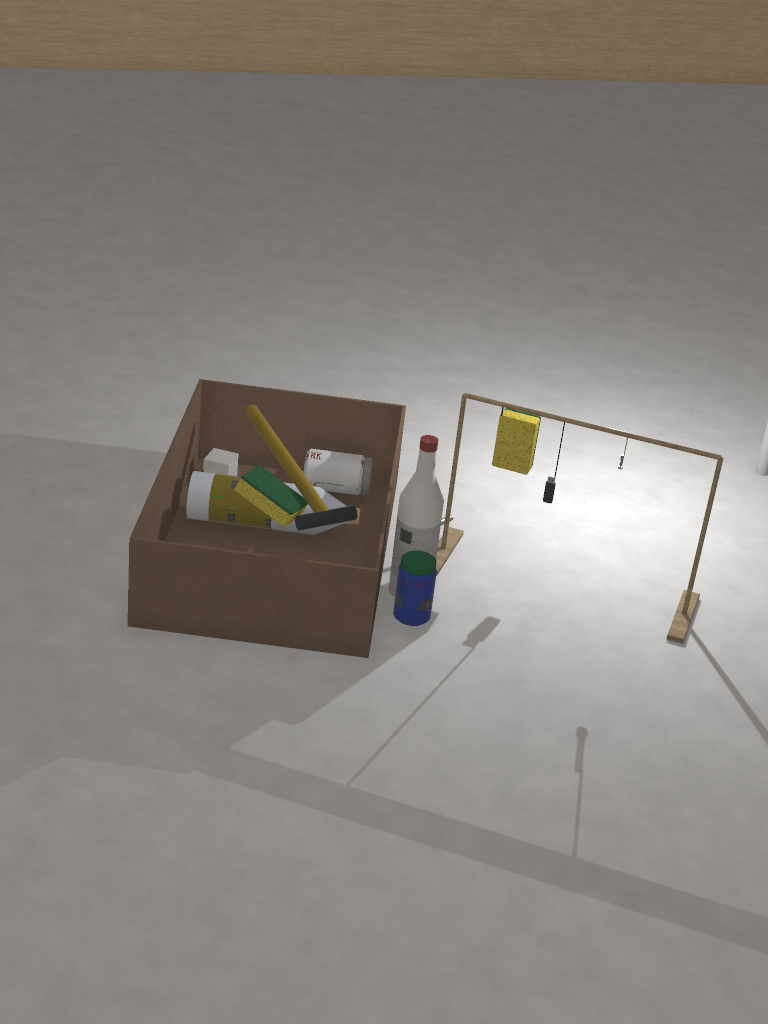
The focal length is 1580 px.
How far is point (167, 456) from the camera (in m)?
2.758
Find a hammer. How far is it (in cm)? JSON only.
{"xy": [300, 481], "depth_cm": 283.4}
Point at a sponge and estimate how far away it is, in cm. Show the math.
Location: (271, 495)
Opposite edges: (243, 475), (296, 514)
Span in the image = √((296 − 243)² + (514 − 475)²) = 66 px
True span ≈ 11.8 cm
Distance from the camera = focal length × true span ÷ span in the image = 1580 × 11.8 ÷ 66 = 282.5 cm
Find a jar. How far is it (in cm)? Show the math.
Location: (415, 588)
Opposite edges: (410, 625), (419, 551)
Span in the image = √((419 − 410)² + (625 − 551)²) = 75 px
True span ≈ 12.8 cm
Distance from the camera = focal length × true span ÷ span in the image = 1580 × 12.8 ÷ 75 = 269.7 cm
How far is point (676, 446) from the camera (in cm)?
263.8
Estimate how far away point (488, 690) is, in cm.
254.7
